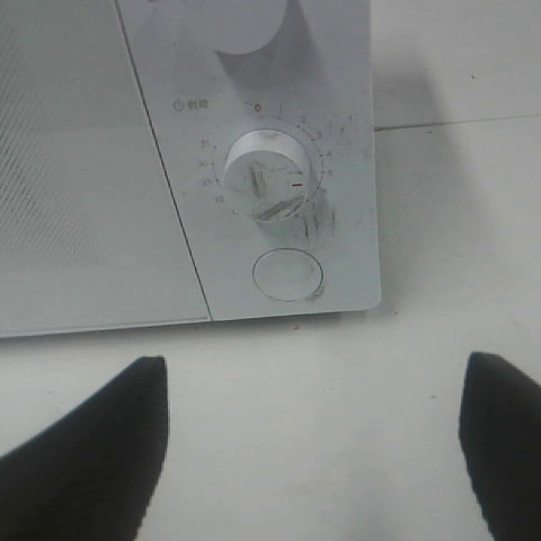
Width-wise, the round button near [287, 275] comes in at 0.036 metres.
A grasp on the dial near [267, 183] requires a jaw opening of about 0.038 metres.
